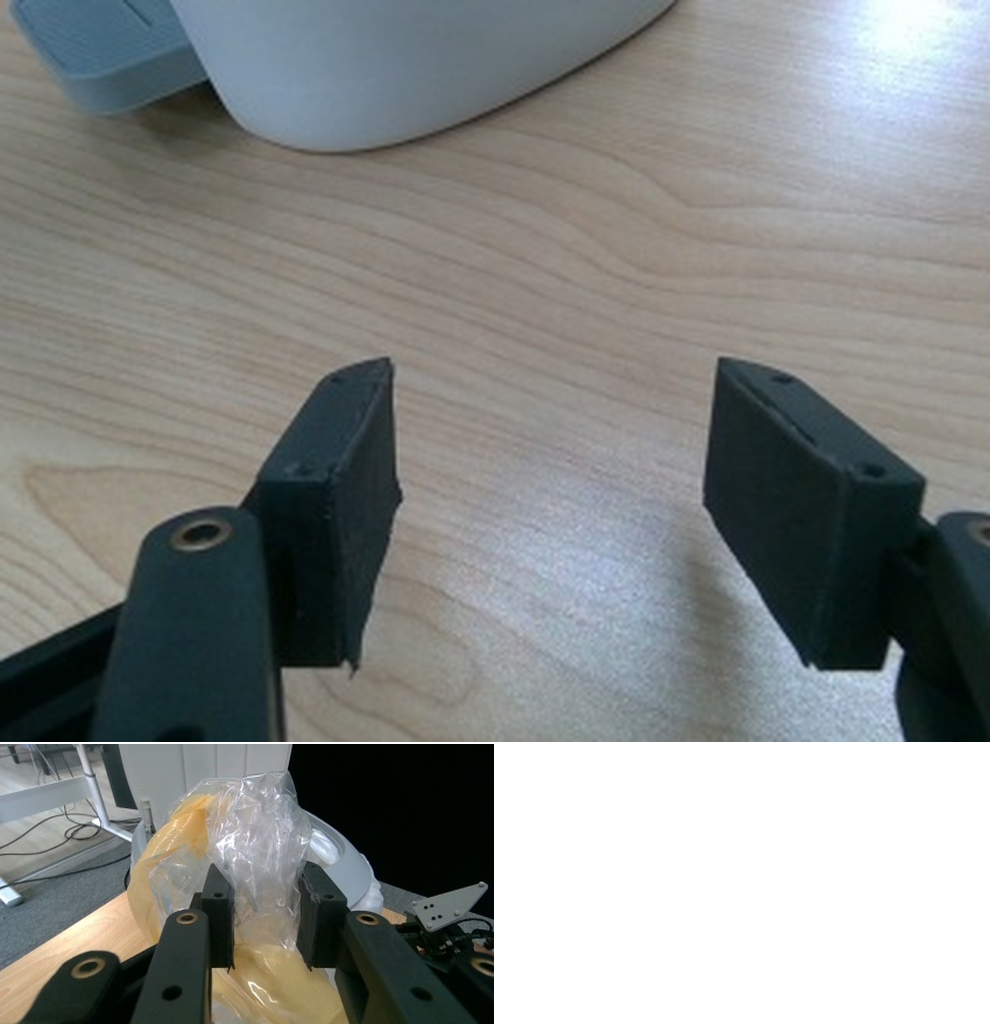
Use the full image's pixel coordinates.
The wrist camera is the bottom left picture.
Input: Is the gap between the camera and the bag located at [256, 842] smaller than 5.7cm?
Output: No
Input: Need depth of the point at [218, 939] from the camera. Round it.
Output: Depth: 9cm.
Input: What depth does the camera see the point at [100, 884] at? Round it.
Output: 142cm or so.
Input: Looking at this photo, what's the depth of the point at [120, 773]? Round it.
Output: Somewhere near 172cm.
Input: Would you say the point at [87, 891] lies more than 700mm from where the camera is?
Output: Yes
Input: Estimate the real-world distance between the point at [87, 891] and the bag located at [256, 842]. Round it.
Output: The distance is about 154cm.
